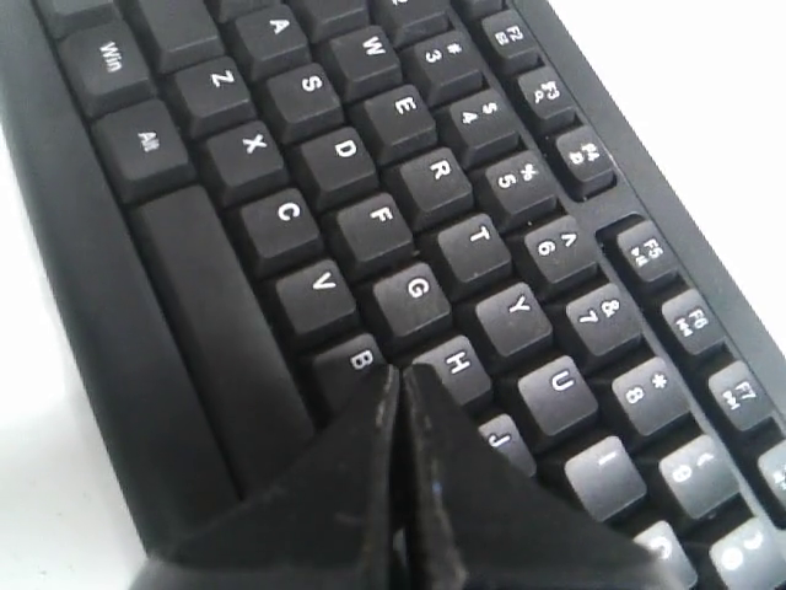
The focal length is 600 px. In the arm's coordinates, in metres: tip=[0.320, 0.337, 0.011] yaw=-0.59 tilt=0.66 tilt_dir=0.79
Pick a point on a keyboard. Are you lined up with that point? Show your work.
Keyboard: pixel (370, 161)
Going straight down, the gripper lands at: (395, 440)
Error right in the image ≈ -0.007 m
Error up in the image ≈ 0.064 m
Image right, in the arm's axes = (cos(yaw), sin(yaw)) = (cos(-0.59), sin(-0.59)) = (0.831, -0.556)
Image up, in the arm's axes = (-sin(yaw), cos(yaw)) = (0.556, 0.831)
Move = error right · image right + error up · image up = -0.007 · (0.831, -0.556) + 0.064 · (0.556, 0.831) = (0.030, 0.057) m
Goal = tip + move = (0.320, 0.337) + (0.030, 0.057) = (0.350, 0.394) m
Distance to move = √(0.030² + 0.057²) = 0.064 m
Lined up (within 0.02 m)? 0.064 ≥ 0.02, so no
